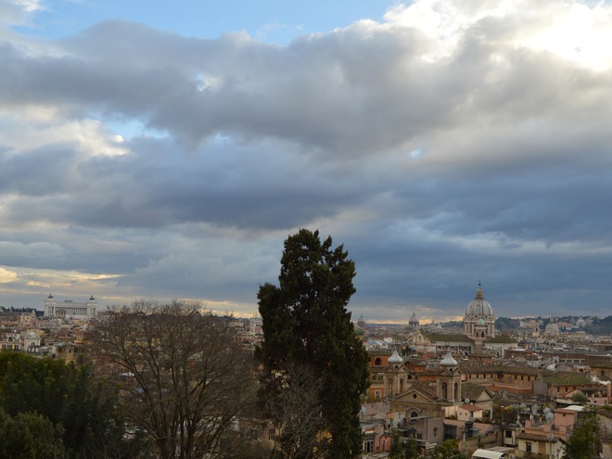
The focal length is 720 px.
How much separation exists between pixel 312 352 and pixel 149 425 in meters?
6.21

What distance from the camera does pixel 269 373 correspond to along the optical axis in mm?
23354

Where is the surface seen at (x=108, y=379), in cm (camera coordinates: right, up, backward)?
(-593, -451, -2109)

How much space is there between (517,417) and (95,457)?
37.0m

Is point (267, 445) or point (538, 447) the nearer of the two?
point (267, 445)

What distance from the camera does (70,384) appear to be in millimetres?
16906

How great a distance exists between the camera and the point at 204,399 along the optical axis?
772 inches

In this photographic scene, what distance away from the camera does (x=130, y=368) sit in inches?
785

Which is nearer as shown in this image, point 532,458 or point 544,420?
point 532,458

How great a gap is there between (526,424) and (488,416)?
36.4ft

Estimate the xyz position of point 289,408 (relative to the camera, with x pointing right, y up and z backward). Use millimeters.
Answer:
(-476, -5250, -20763)

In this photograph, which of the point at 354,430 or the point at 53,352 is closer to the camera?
the point at 354,430

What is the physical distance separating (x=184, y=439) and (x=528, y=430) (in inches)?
901

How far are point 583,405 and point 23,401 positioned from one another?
1872 inches

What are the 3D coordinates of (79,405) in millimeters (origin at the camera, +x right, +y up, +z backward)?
(-5209, -4056, -16127)

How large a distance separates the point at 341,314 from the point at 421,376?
58.6 metres

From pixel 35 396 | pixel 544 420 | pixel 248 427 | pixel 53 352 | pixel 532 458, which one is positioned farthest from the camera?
pixel 53 352

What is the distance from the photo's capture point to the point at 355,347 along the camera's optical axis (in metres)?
23.6

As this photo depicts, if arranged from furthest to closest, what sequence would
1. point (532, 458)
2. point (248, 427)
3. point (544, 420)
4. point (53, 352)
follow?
point (53, 352) → point (544, 420) → point (532, 458) → point (248, 427)

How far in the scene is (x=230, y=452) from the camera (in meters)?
19.6

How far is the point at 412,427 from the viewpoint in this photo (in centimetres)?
4474

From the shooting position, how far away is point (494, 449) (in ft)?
120

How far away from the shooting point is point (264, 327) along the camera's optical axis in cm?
2389
